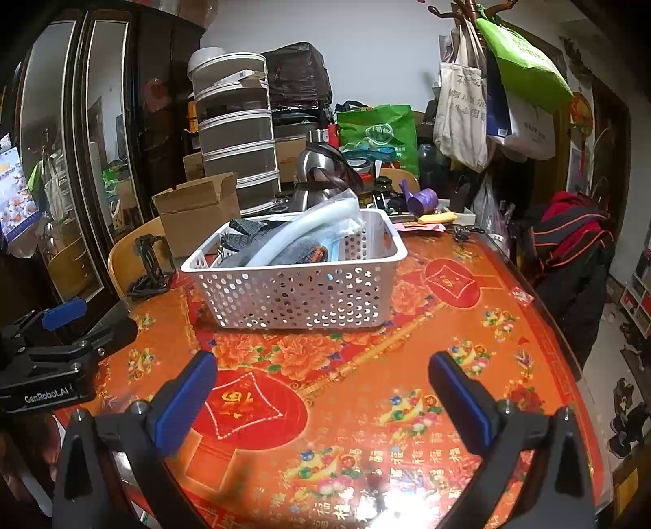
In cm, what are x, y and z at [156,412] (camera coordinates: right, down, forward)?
(-5.7, 4.6, 6.3)

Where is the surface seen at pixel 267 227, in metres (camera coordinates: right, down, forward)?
(-0.083, -0.079, 0.368)

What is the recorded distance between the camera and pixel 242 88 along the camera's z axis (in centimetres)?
52.9

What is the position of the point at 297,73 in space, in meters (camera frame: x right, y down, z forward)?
(-0.115, -0.949, 0.856)

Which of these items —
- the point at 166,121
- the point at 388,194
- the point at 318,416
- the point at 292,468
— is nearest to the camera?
the point at 292,468

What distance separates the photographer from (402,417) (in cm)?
23.7

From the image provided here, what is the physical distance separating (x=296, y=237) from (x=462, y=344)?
0.284 meters

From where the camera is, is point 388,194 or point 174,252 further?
point 388,194

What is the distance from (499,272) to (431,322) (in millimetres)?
258

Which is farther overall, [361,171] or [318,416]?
[361,171]

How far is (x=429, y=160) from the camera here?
106.2cm

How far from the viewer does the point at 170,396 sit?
0.237ft

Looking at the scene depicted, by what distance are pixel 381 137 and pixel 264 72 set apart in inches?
26.07

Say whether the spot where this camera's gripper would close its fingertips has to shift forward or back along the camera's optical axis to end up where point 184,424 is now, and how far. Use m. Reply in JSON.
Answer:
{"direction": "back", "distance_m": 0.056}

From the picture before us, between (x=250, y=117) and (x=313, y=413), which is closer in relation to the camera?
(x=313, y=413)

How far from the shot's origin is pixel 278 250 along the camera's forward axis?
33.9 cm

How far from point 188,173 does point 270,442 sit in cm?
130.7

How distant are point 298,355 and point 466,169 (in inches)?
42.30

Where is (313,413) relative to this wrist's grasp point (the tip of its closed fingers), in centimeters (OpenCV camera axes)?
(-1.2, 11.6, 12.6)

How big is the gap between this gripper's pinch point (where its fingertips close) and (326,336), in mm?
235

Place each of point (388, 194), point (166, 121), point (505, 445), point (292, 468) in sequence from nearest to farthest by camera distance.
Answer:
point (505, 445), point (292, 468), point (388, 194), point (166, 121)

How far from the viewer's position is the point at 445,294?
412 mm

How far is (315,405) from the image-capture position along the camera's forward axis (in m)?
0.265

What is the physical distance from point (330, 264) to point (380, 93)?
141.7 cm

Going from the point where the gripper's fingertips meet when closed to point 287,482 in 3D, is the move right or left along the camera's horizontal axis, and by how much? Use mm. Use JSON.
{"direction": "left", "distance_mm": 35}

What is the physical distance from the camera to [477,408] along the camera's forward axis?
2.57 inches

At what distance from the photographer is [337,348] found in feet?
1.109
